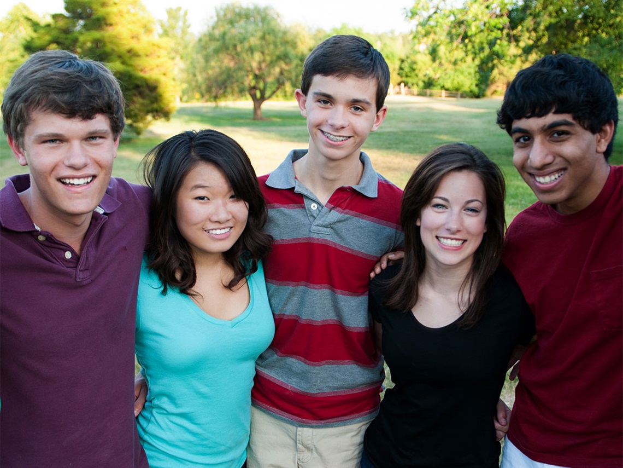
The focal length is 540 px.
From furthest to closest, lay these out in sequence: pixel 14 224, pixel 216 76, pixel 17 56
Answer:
1. pixel 216 76
2. pixel 17 56
3. pixel 14 224

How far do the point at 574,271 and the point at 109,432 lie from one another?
184 cm

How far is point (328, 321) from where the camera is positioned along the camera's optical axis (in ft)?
8.07

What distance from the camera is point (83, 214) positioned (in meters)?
1.97

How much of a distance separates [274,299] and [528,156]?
4.20 ft

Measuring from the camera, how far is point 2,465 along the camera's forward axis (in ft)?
6.16

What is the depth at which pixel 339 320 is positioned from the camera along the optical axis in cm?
248

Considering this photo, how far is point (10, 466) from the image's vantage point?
6.13 feet

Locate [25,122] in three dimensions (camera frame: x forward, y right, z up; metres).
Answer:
(1.85, -0.99, 0.38)

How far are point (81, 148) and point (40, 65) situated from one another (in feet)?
1.08

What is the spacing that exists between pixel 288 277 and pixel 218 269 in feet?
1.09

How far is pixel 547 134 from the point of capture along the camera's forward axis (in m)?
2.04

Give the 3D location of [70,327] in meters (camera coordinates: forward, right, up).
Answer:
(1.86, -0.84, -0.32)

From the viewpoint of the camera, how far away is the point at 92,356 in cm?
193

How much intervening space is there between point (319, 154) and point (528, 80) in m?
0.99

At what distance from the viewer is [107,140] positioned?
2.02 m

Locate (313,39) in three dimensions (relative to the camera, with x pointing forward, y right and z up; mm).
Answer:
(30328, 139, 10961)

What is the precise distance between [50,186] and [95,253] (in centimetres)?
29

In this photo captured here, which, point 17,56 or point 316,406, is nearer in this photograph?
point 316,406

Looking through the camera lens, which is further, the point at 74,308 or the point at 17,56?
the point at 17,56

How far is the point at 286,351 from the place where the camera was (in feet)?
8.20

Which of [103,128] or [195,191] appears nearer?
[103,128]

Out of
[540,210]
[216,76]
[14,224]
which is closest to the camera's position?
[14,224]
